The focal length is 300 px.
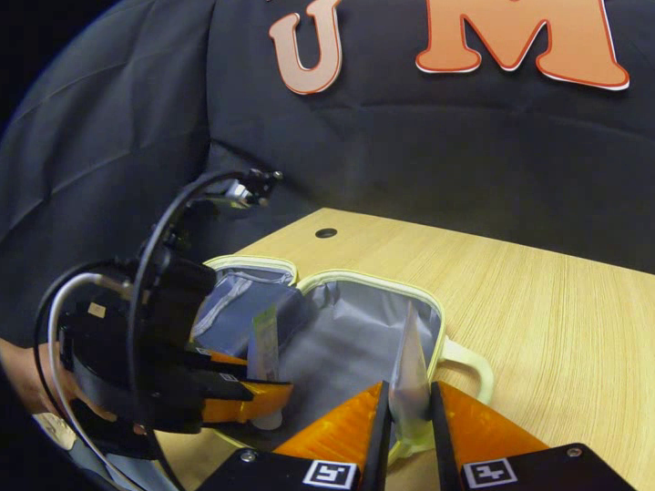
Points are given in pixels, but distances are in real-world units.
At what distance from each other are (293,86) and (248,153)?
0.34 metres

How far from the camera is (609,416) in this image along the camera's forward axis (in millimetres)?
161

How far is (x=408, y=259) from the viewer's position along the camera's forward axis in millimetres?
555

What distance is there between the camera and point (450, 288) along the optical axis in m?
0.45

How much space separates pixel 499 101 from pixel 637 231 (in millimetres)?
374

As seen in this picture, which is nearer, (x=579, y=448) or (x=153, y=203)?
(x=579, y=448)

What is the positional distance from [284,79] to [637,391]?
0.95 metres

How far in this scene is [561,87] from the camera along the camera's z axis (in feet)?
0.99

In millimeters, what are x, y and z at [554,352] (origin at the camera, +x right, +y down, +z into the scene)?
(284, 152, 278)

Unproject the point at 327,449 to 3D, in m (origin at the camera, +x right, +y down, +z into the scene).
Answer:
(-0.005, 0.079, 0.082)

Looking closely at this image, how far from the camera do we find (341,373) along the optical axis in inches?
12.19

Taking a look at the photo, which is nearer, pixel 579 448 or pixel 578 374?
pixel 579 448

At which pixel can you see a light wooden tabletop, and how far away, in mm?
[603,333], 271 mm

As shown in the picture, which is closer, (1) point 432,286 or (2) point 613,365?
(2) point 613,365

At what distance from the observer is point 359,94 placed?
1.837ft

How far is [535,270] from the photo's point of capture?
44.4cm

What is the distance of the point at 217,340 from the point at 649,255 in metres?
0.75

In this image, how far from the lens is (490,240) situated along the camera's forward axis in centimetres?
56.5
